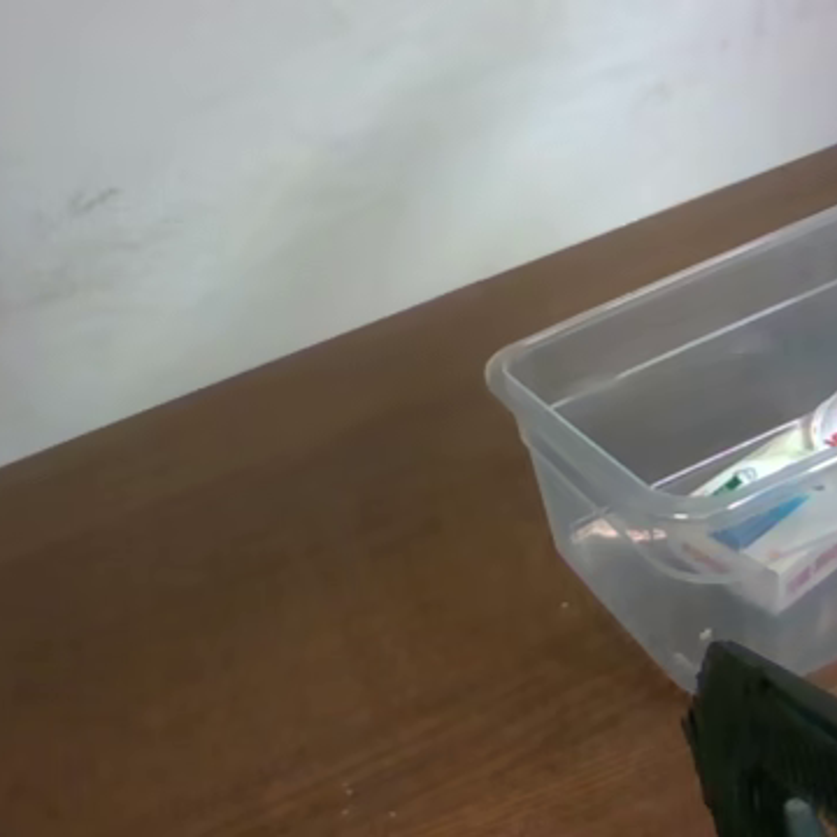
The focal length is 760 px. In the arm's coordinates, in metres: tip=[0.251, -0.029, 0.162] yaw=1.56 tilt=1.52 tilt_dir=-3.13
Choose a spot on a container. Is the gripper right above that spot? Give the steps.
Container: pixel (589, 405)
Where the gripper would land: below the picture
Error right in the picture ≈ 0.082 m
Error up in the picture ≈ 0.225 m
Picture right, in the arm's axes = (cos(yaw), sin(yaw)) = (cos(1.56), sin(1.56)) = (0.011, 1.000)
Picture up, in the arm's axes = (-sin(yaw), cos(yaw)) = (-1.000, 0.011)
Move = error right * picture right + error up * picture up = 0.082 * (0.011, 1.000) + 0.225 * (-1.000, 0.011) = (-0.224, 0.084) m
New position = tip + move = (0.251, -0.029) + (-0.224, 0.084) = (0.027, 0.055) m
Distance to move = sqrt((-0.224)^2 + 0.084^2) = 0.239 m
Lined up (within 0.02 m)? 0.239 >= 0.02, so no
